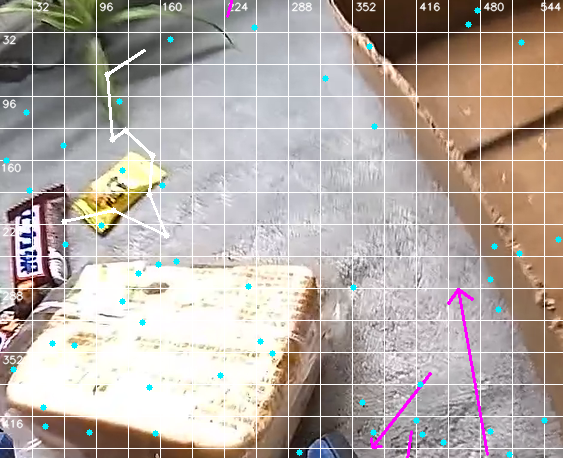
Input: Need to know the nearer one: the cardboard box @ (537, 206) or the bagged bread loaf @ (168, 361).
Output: The bagged bread loaf.
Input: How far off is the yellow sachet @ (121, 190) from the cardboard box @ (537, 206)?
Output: Around 203 mm.
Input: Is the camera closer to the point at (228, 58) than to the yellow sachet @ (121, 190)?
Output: No.
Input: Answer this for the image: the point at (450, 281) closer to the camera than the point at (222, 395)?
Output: No.
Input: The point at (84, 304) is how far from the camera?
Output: Around 198 mm.
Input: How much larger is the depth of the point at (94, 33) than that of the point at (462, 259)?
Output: Around 106 mm.
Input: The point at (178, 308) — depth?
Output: Around 184 mm.
